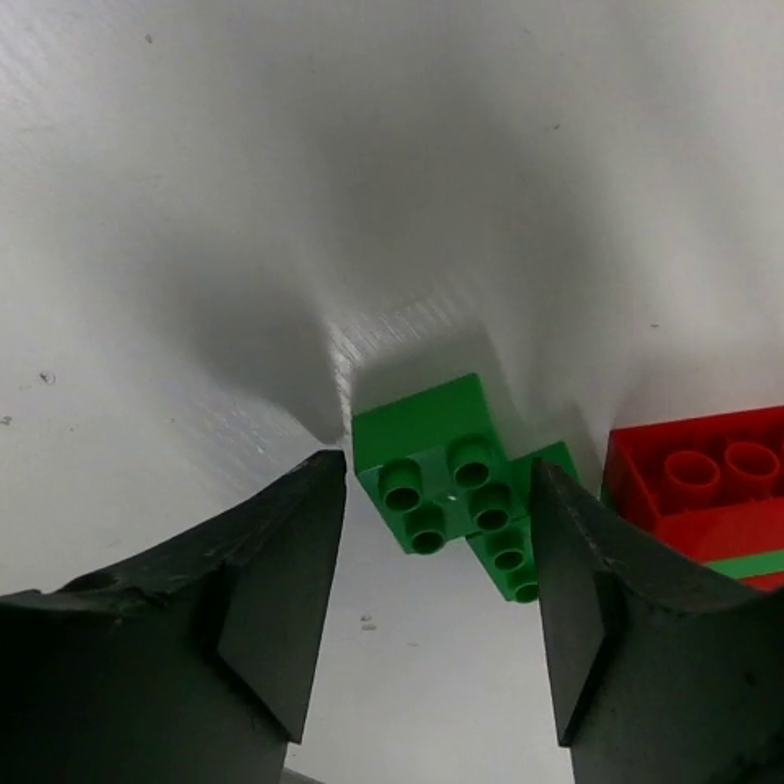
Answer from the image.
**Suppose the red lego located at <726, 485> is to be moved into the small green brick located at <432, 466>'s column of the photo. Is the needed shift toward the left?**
yes

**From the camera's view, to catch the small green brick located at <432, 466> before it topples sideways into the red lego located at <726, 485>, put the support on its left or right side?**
right

